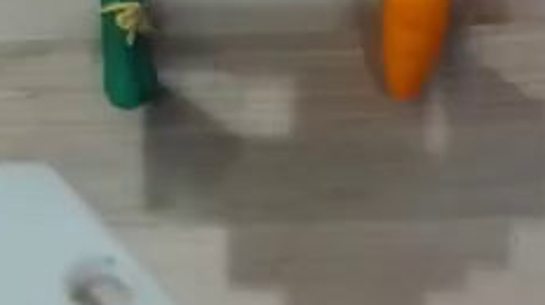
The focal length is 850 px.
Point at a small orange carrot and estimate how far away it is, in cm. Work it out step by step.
Position in the image: (414, 1)
Endpoints: (380, 10), (446, 17)
Size in pixels = √((446 − 380)² + (17 − 10)²) = 66 px
True size ≈ 2.9 cm
Depth = focal length × true size / size in pixels = 850 × 2.9 / 66 = 37.3 cm
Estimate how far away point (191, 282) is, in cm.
40.3
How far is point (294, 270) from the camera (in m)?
0.40
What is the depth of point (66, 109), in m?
0.41
